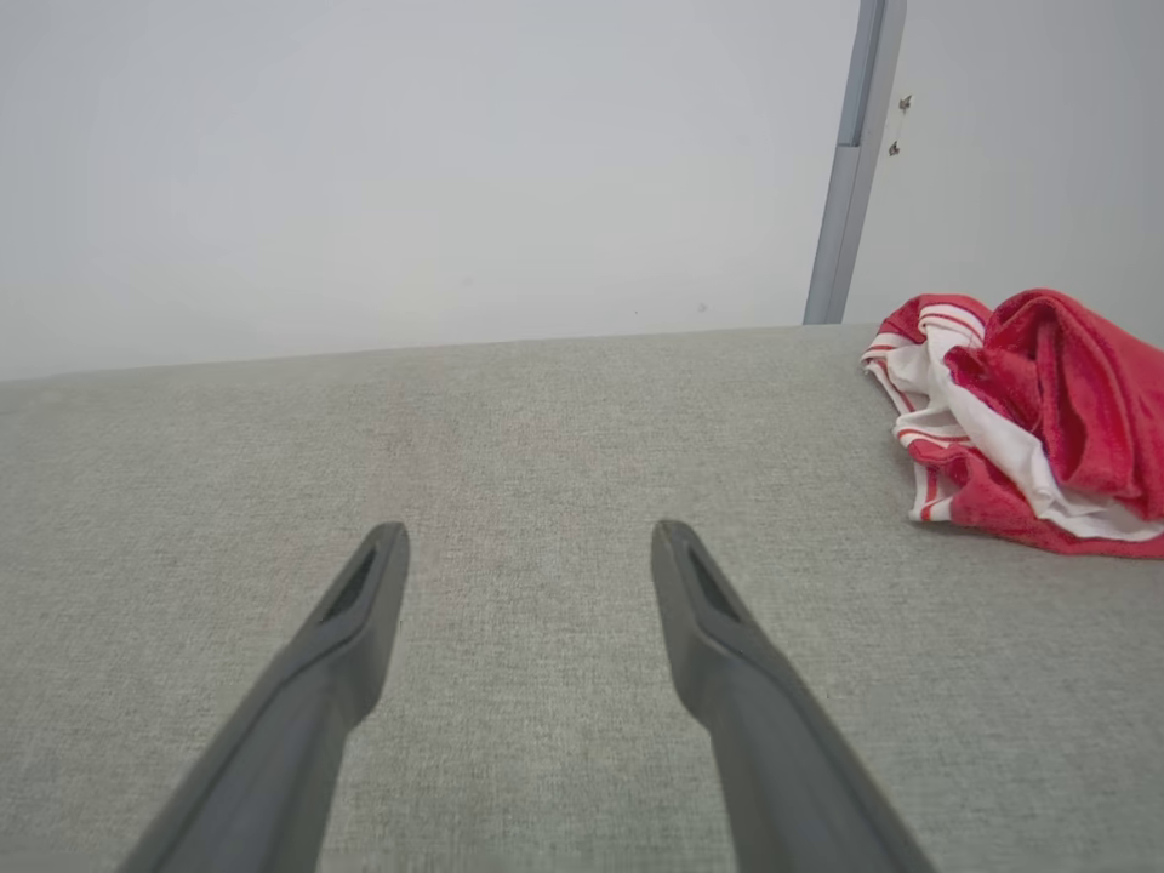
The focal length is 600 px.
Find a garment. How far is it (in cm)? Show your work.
Position in the image: (1076, 426)
Endpoints: (1070, 554), (1086, 308)
Span in pixels = sqrt((1086 - 1070)^2 + (554 - 308)^2) = 247 px
Physical span: about 9.5 cm
Distance = focal length * physical span / span in pixels = 600 * 9.5 / 247 = 23.1 cm
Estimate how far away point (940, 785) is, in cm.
16.1
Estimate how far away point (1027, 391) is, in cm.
24.1
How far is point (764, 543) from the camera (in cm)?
23.6
